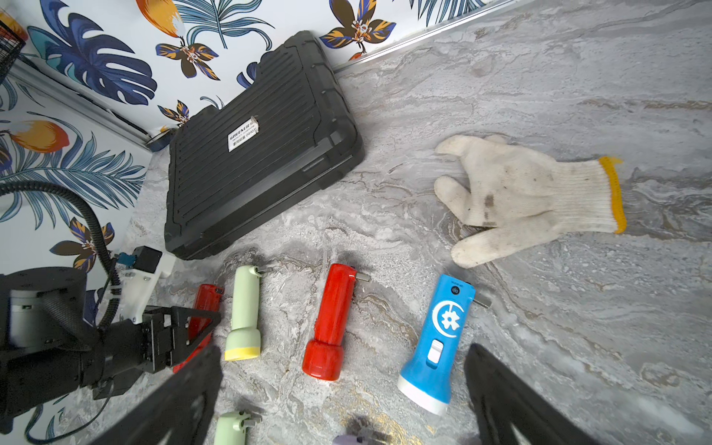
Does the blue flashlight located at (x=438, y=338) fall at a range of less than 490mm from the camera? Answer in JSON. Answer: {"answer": true}
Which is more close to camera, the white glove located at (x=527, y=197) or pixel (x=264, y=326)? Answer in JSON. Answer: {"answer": "white glove located at (x=527, y=197)"}
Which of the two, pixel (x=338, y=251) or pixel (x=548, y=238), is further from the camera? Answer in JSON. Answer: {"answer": "pixel (x=338, y=251)"}
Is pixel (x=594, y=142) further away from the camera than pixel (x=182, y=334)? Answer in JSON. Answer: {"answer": false}
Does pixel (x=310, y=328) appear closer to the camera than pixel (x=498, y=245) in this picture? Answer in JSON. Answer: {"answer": false}
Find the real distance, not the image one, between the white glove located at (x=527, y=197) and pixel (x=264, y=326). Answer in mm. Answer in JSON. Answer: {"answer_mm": 377}
